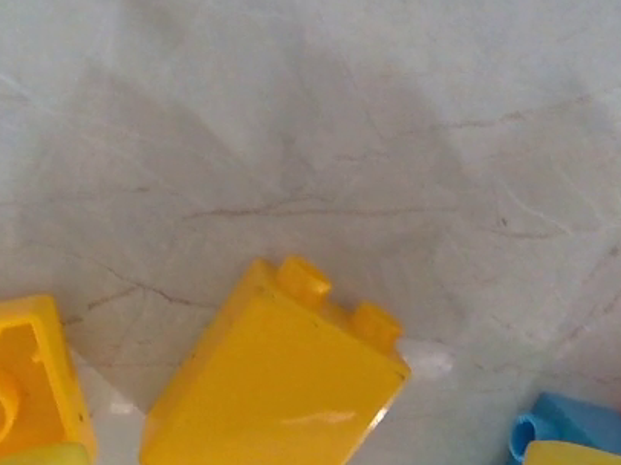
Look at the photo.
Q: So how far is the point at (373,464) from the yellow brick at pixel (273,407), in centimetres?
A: About 3.6 cm.
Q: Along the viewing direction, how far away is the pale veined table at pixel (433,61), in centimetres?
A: It's 10.4 cm away.
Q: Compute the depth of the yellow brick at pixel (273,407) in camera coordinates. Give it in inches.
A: It's 3.9 in away.
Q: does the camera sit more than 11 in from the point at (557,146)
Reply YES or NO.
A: NO.
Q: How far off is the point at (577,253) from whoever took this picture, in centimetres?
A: I'd say 11.8 cm.
